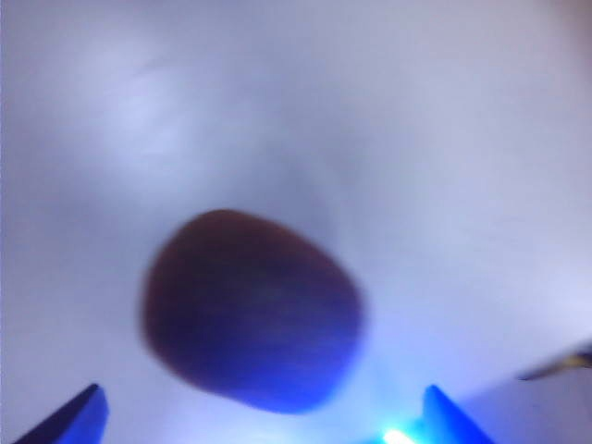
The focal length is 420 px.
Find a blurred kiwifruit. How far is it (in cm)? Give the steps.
Location: (252, 310)
Edge pixels: (148, 275), (357, 346)
Size in pixels = sqrt((357 - 148)^2 + (346 - 275)^2) = 221 px
True size ≈ 8.8 cm
Distance = focal length * true size / size in pixels = 420 * 8.8 / 221 = 16.7 cm
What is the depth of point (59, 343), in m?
0.15
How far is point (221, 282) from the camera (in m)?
0.16
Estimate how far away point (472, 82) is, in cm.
18.8
